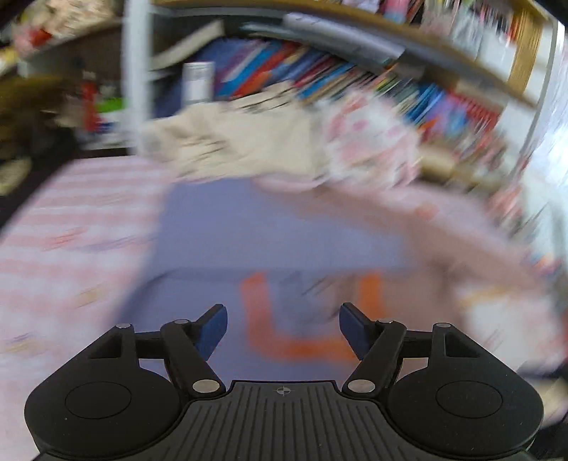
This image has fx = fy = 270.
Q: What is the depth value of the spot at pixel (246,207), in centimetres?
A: 35.8
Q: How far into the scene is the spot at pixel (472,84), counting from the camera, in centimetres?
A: 44.8
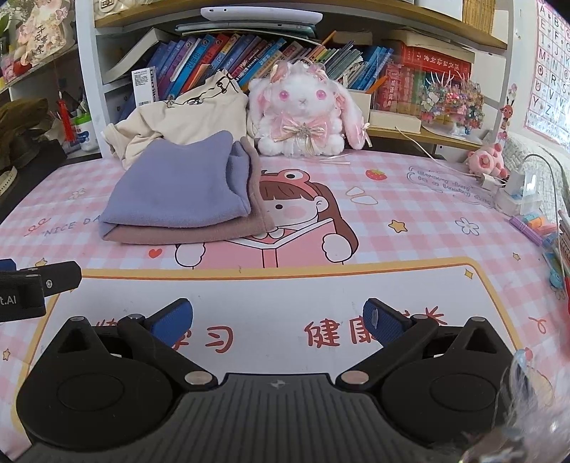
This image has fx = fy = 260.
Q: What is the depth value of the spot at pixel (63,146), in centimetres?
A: 56.0
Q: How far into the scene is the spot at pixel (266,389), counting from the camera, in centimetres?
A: 5.4
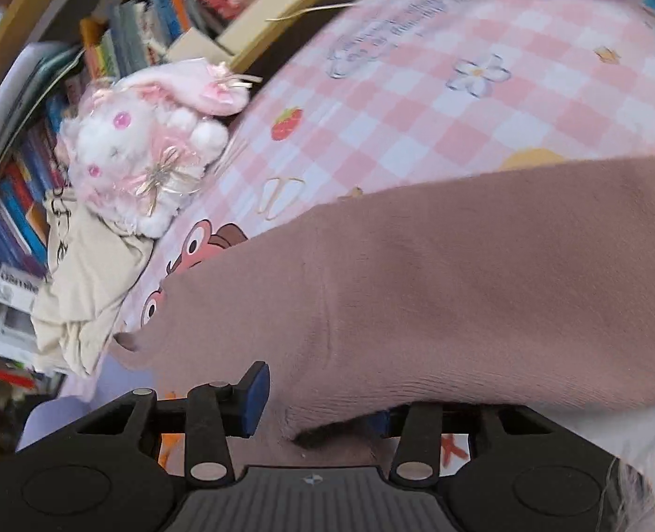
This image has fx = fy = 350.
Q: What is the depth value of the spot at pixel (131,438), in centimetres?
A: 5.9
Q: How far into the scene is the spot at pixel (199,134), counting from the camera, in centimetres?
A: 33.3
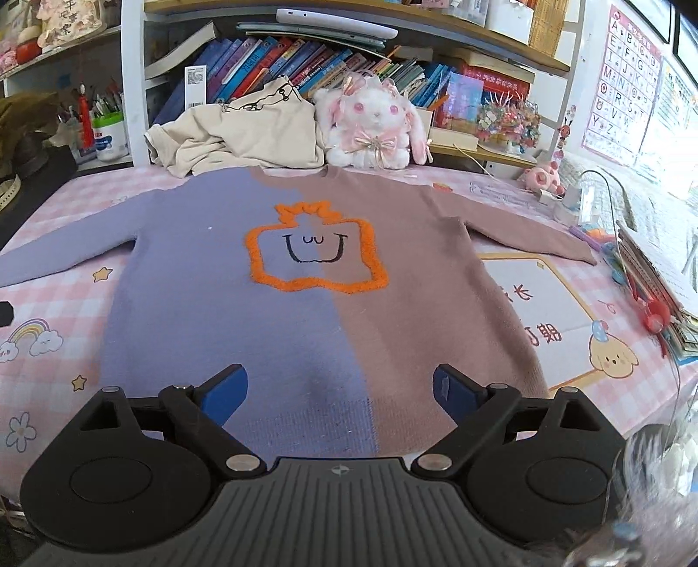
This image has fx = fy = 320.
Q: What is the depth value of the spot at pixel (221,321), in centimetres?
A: 25.3
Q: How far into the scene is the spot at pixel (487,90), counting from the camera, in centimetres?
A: 59.2
